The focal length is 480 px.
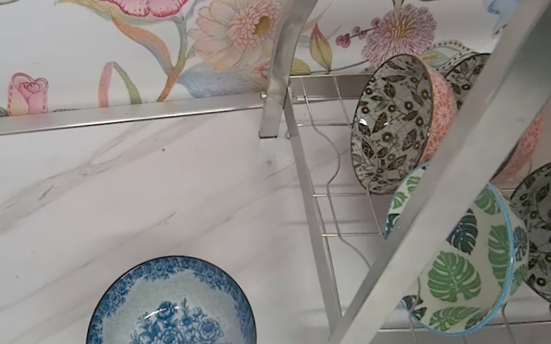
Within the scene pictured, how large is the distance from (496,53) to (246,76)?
449 mm

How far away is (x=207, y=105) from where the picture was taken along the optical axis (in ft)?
1.878

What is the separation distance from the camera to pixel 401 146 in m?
0.494

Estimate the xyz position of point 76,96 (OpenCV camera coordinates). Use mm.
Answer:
(-235, -83, 535)

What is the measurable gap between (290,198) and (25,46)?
317 mm

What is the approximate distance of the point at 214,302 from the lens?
1.177ft

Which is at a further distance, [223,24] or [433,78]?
[223,24]

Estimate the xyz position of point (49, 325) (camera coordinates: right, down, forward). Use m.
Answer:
(-0.194, 0.123, 0.376)

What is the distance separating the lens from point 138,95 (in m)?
0.560

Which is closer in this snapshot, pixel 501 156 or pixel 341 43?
pixel 501 156

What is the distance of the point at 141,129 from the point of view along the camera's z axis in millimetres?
518

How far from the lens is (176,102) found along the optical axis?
573mm

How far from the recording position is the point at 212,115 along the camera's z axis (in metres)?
0.546

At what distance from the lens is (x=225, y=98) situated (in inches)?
23.12

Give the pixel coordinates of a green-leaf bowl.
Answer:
[459, 263]

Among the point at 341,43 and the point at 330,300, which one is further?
the point at 341,43

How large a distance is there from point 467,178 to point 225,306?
21.9cm

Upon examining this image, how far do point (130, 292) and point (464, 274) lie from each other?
253 mm
